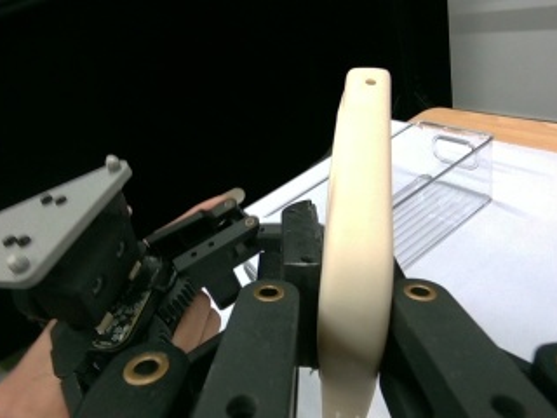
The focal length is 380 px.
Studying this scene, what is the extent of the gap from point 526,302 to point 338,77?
1.162m

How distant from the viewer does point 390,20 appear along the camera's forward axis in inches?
52.52

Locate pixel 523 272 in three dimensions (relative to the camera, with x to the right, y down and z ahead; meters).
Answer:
(0.203, 0.053, 0.306)

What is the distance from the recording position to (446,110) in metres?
0.631

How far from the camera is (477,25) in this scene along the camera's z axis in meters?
1.456

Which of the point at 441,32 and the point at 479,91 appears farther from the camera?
the point at 479,91

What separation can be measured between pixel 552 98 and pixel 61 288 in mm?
1686

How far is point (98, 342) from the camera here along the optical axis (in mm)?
160

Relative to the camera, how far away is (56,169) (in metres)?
1.034

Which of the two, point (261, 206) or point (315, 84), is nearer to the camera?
point (261, 206)

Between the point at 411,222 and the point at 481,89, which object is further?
the point at 481,89

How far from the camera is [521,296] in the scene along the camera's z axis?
11.37 inches

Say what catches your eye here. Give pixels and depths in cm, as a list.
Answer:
- case (355, 235): 7.3 cm

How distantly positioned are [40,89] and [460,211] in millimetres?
1024

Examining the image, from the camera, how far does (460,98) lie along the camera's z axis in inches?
66.69

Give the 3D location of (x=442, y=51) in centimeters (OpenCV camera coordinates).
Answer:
(61.3, -58.6, 138.4)

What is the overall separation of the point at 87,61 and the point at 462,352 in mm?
1138

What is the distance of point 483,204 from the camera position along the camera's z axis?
38.3cm
